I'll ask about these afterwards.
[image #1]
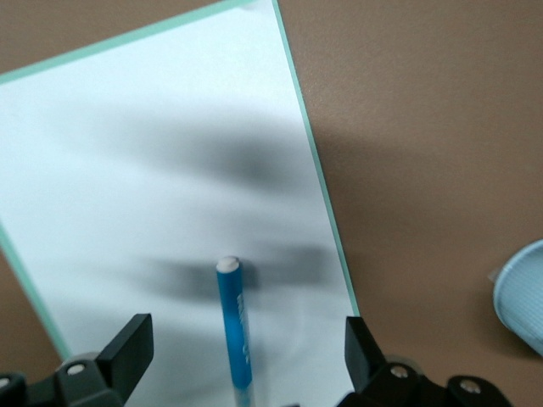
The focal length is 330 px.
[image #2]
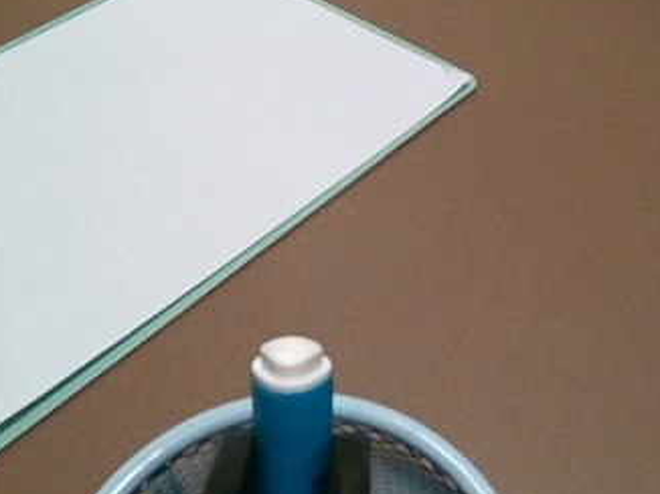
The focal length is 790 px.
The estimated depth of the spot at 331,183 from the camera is 34.3 cm.
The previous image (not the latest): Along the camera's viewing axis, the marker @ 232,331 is 22.5 cm out.
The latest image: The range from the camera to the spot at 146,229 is 33.3 cm.
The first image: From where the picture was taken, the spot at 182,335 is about 24.0 cm away.
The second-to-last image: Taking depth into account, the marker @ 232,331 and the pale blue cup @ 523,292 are 19.2 cm apart.
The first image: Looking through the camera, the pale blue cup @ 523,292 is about 20.9 cm away.
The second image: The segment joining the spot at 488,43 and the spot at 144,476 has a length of 31.4 cm.
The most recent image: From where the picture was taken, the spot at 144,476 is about 16.1 cm away.
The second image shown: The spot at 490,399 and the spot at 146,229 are 15.8 cm apart.
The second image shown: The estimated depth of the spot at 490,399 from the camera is 27.1 cm.
